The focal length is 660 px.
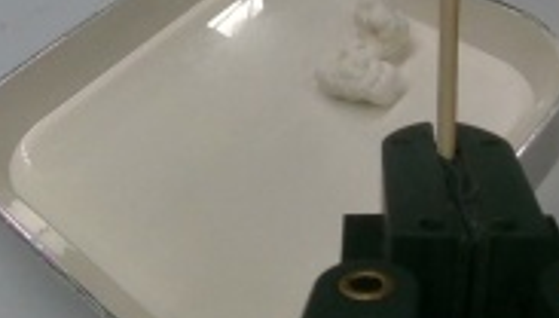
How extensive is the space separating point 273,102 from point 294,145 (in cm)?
2.0

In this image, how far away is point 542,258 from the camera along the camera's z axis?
0.250ft

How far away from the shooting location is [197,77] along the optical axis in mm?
235

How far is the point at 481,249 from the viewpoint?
3.07 inches

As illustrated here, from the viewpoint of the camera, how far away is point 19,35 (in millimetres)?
268

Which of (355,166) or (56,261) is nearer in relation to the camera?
(56,261)

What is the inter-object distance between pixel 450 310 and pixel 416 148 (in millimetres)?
35

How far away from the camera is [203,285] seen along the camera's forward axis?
0.611ft

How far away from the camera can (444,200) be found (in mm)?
87

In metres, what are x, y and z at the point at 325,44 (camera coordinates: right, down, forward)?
(0.017, -0.041, 0.234)

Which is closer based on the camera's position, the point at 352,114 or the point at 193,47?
the point at 352,114

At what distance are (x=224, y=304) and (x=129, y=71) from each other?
0.327 ft

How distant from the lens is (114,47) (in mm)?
243

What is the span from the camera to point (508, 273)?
7.7 cm

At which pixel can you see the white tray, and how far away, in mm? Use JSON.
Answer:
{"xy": [105, 74], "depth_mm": 243}

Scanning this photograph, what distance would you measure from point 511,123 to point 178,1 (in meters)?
0.13

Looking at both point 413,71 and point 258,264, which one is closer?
point 258,264

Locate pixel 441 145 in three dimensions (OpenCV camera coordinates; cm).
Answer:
(2.7, -0.2, 10.6)
